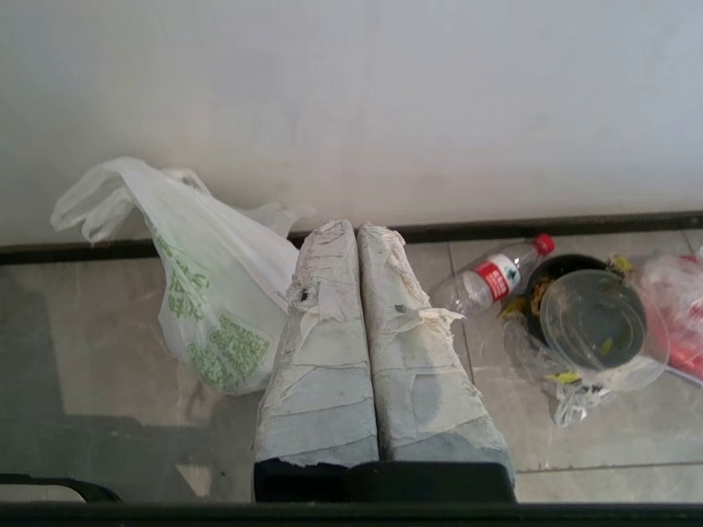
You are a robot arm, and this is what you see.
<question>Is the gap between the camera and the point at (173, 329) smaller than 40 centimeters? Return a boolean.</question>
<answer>False</answer>
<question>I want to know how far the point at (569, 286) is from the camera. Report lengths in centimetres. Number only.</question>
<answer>69.9</answer>
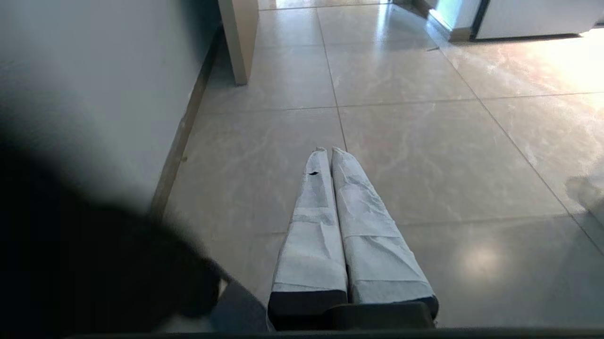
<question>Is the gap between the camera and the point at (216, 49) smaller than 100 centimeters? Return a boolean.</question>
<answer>False</answer>
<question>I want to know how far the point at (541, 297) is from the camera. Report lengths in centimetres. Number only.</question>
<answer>71.9</answer>
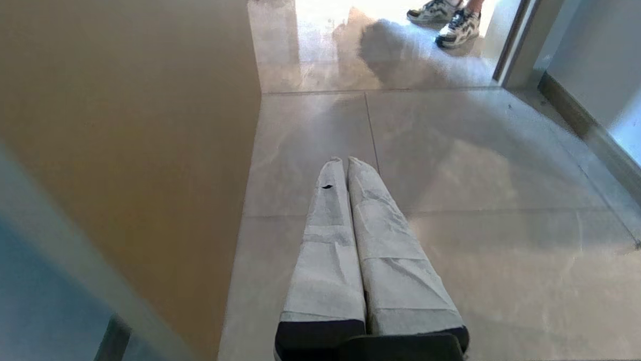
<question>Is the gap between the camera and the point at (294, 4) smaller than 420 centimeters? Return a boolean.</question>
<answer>True</answer>
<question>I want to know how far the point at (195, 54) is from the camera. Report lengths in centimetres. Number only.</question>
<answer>64.2</answer>
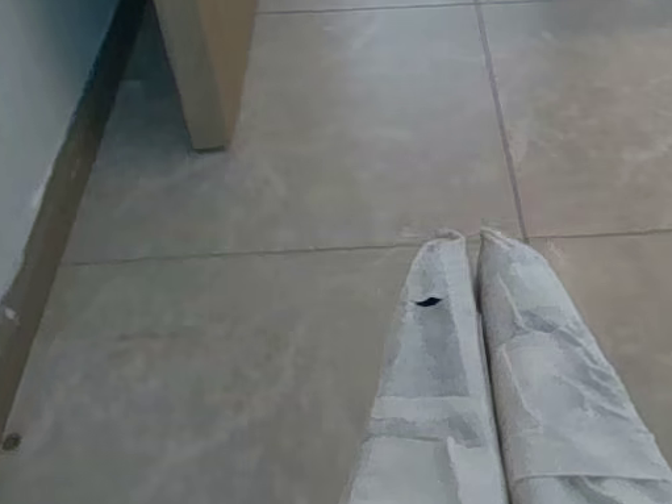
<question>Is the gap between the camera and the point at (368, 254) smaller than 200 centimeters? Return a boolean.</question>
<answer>True</answer>
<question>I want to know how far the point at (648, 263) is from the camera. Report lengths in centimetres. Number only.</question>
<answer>102.8</answer>
